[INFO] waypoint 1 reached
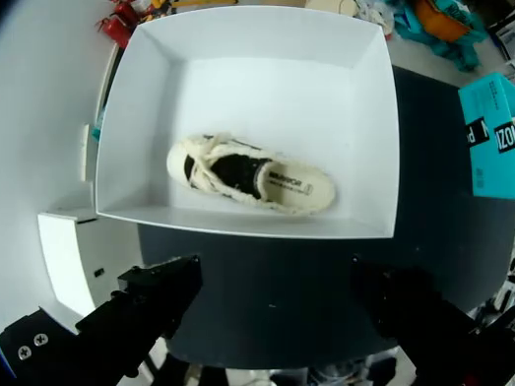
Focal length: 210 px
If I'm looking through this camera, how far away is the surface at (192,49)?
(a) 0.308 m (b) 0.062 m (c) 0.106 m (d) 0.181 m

a

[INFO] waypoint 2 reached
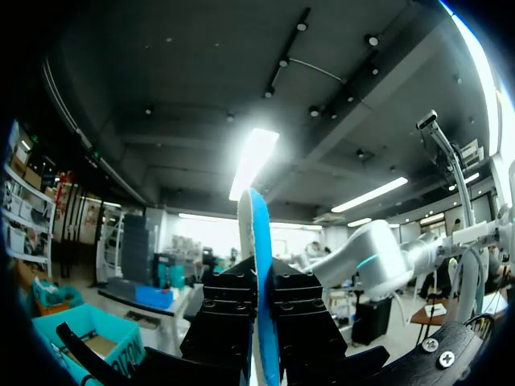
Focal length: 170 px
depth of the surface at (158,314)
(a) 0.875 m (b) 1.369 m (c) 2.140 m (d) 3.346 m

a

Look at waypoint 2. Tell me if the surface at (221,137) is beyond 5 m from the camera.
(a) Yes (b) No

b

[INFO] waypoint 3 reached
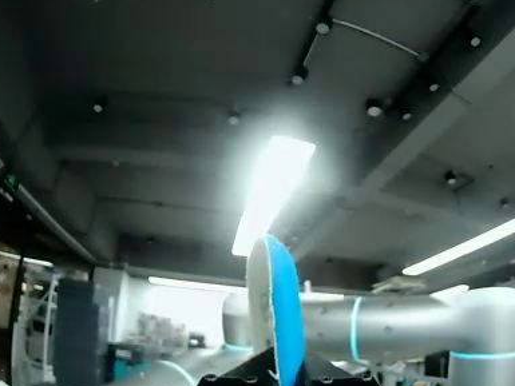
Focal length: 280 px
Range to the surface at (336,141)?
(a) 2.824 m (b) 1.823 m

a

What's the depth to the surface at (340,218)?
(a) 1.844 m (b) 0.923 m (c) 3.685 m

c

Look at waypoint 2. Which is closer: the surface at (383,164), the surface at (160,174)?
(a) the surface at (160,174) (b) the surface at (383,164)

b

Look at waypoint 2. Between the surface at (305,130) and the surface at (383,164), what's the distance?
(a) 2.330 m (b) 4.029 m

a

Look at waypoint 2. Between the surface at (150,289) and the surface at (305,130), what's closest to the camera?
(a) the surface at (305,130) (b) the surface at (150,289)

b

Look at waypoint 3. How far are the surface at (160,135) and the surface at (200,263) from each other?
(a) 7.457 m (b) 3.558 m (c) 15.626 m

b

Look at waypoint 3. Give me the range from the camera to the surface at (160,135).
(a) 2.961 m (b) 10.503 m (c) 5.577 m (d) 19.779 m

a

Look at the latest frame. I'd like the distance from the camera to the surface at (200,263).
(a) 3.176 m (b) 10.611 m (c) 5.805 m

c

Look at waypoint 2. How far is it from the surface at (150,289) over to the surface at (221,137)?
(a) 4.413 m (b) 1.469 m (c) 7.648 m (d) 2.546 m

d

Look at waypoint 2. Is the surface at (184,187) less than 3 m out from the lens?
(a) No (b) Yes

a

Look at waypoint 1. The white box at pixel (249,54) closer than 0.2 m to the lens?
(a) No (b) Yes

a

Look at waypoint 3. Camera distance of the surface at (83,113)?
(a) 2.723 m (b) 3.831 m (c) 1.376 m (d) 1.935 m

a

